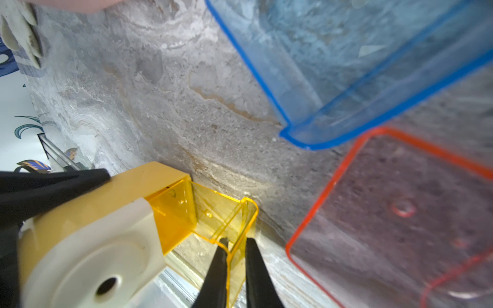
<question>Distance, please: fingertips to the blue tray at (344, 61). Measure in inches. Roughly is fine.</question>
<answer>4</answer>
